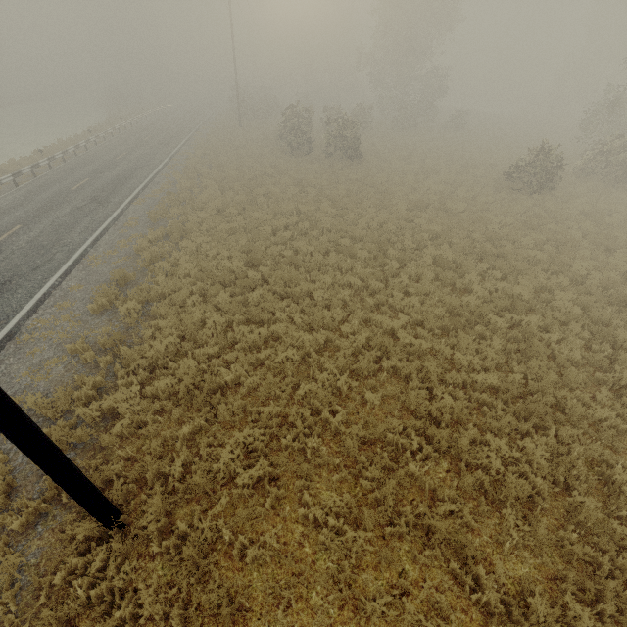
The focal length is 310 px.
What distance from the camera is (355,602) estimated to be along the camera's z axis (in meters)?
4.88

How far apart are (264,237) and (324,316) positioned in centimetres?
595

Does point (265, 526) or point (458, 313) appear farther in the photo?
point (458, 313)

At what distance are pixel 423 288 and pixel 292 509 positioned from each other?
7.92 meters

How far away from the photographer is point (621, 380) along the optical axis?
7859 millimetres

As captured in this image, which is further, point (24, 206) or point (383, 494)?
point (24, 206)

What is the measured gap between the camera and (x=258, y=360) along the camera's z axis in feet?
28.7

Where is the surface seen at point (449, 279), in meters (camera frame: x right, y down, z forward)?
(5.00, -1.25, 11.55)

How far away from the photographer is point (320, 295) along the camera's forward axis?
10766 millimetres

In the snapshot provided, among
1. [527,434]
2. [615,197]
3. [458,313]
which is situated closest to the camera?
[527,434]

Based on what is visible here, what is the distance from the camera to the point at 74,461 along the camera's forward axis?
631cm

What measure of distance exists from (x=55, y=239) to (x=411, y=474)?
16.3 meters

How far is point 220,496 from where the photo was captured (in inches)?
236

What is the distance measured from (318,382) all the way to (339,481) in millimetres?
2262

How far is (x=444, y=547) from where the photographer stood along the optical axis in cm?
545

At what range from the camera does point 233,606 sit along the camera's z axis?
15.0 ft

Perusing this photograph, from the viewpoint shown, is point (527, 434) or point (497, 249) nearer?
point (527, 434)

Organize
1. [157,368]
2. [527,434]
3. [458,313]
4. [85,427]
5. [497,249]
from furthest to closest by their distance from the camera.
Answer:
[497,249] → [458,313] → [157,368] → [527,434] → [85,427]

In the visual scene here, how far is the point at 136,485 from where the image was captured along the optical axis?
6.18 metres

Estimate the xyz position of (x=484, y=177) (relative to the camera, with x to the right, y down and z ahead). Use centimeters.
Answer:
(1224, -972, 2245)
